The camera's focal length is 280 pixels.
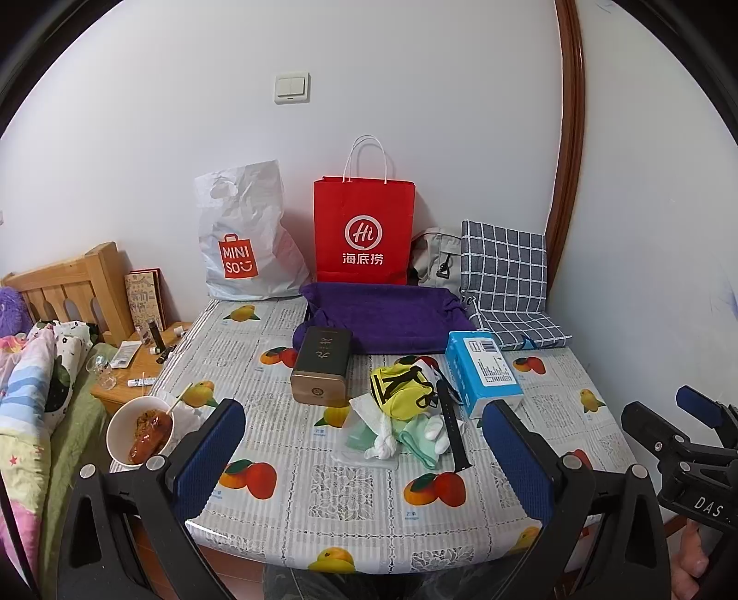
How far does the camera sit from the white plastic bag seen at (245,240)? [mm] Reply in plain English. From the lens, the white plastic bag seen at (245,240) is about 532 mm away.
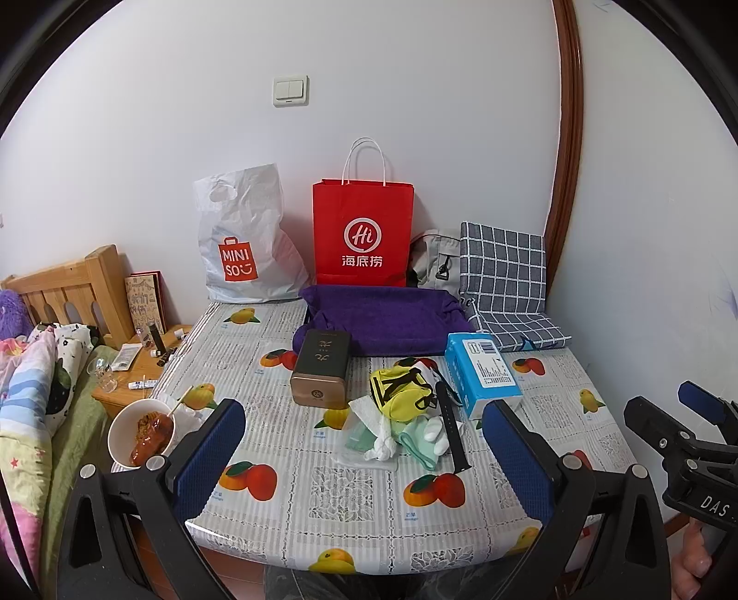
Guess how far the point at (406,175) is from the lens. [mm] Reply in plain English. The distance from the camera to the point at (406,175) is 666 mm.
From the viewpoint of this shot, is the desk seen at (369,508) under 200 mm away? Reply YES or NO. NO
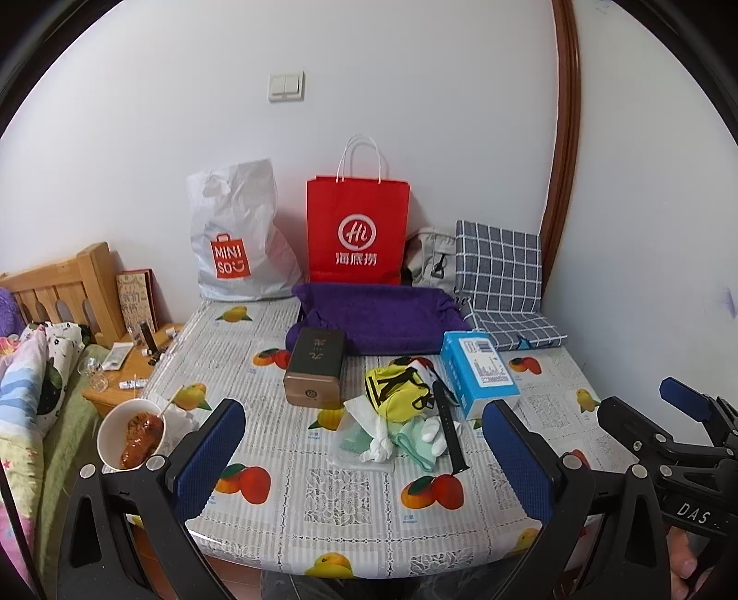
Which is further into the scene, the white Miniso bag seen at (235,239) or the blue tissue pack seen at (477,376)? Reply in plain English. Between the white Miniso bag seen at (235,239) and the blue tissue pack seen at (477,376), the one lying at greater depth is the white Miniso bag.
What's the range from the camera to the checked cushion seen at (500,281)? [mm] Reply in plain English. The checked cushion seen at (500,281) is at a depth of 633 mm.
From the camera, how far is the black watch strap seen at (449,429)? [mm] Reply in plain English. The black watch strap seen at (449,429) is at a depth of 357 mm.
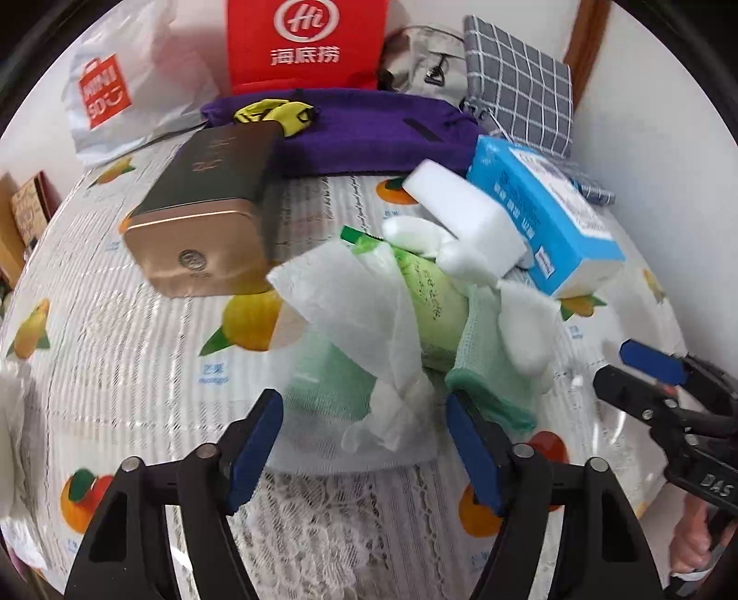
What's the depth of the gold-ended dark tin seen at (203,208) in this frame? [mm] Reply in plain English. The gold-ended dark tin seen at (203,208) lies at roughly 108 mm from the camera.
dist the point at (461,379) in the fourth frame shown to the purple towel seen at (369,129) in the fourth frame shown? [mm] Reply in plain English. The vector from the point at (461,379) in the fourth frame shown to the purple towel seen at (369,129) in the fourth frame shown has a length of 317 mm.
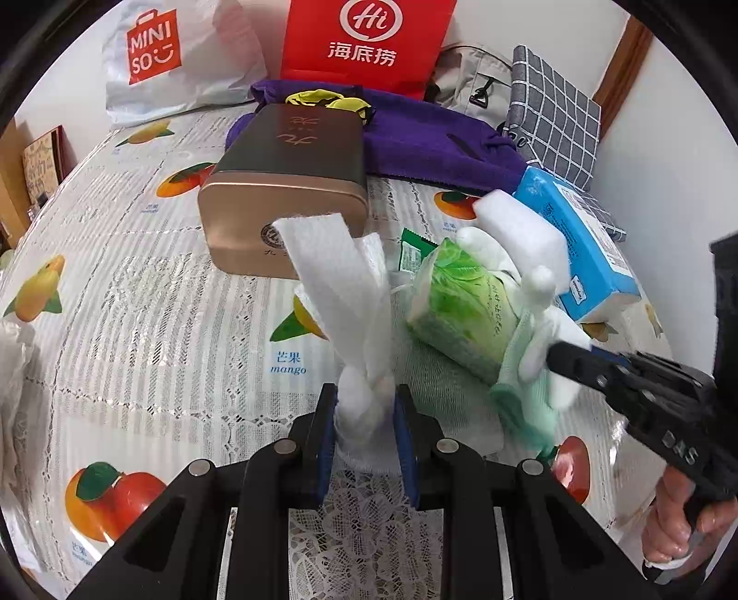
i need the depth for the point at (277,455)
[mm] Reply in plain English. The range from the camera to the point at (277,455) is 72 mm.
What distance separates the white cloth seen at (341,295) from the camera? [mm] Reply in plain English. In this image, the depth of the white cloth seen at (341,295) is roughly 98 mm.
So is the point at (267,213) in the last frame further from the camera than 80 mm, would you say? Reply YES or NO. YES
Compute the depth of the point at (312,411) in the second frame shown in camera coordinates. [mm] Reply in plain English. Looking through the camera, the point at (312,411) in the second frame shown is about 419 mm away.
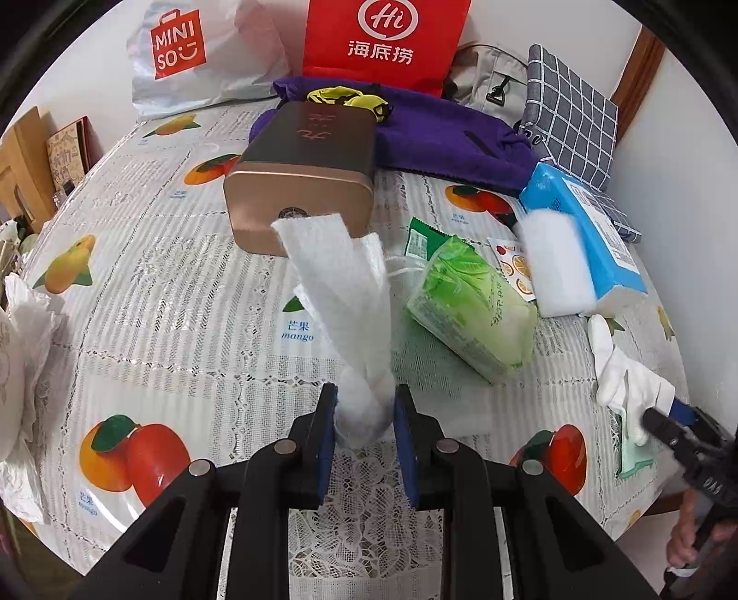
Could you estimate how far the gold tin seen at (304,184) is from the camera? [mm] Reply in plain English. The camera sees the gold tin seen at (304,184) at a depth of 126 mm.
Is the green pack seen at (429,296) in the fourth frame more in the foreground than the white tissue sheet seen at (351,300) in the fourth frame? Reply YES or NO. NO
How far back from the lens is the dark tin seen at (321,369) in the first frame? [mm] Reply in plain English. As far as I can tell, the dark tin seen at (321,369) in the first frame is 399 mm from the camera.
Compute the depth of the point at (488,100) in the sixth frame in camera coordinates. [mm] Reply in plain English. The point at (488,100) in the sixth frame is at a depth of 330 mm.
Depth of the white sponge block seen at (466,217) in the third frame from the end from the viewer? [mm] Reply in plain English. The range from the camera to the white sponge block seen at (466,217) in the third frame from the end is 140 mm.
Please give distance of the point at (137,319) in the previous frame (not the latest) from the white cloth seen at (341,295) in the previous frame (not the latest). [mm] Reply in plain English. The 3D distance between the point at (137,319) in the previous frame (not the latest) and the white cloth seen at (341,295) in the previous frame (not the latest) comes to 120 mm.
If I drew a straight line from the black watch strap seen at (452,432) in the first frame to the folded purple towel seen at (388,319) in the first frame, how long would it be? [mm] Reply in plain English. Straight-line distance, the black watch strap seen at (452,432) in the first frame to the folded purple towel seen at (388,319) in the first frame: 311 mm.
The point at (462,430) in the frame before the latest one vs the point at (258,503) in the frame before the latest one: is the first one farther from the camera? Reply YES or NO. YES
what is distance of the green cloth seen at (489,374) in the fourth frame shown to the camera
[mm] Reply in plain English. Along the camera's viewing axis, the green cloth seen at (489,374) in the fourth frame shown is 110 mm out.
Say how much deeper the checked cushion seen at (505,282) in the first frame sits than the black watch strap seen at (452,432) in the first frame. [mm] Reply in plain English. How much farther the checked cushion seen at (505,282) in the first frame is than the black watch strap seen at (452,432) in the first frame from the camera: 273 mm.
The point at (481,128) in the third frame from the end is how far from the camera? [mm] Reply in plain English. The estimated depth of the point at (481,128) in the third frame from the end from the camera is 295 mm.
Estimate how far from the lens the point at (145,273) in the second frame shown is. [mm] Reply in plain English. Relative to the camera, the point at (145,273) in the second frame shown sits at a depth of 730 mm.
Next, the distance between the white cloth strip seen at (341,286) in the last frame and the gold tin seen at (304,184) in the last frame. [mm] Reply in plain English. The straight-line distance between the white cloth strip seen at (341,286) in the last frame and the gold tin seen at (304,184) in the last frame is 67 mm.
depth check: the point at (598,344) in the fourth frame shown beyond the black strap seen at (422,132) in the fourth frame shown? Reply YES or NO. NO
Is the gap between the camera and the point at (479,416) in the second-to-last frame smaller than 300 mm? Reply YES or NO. YES
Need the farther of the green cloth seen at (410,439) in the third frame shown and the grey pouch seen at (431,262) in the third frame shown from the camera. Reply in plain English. Checking the green cloth seen at (410,439) in the third frame shown against the grey pouch seen at (431,262) in the third frame shown, the farther from the camera turns out to be the grey pouch.
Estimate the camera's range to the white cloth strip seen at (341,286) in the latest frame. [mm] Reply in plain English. From the lens, the white cloth strip seen at (341,286) in the latest frame is about 95 mm away.
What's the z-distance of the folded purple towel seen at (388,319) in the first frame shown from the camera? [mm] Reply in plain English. From the lens, the folded purple towel seen at (388,319) in the first frame shown is about 617 mm away.
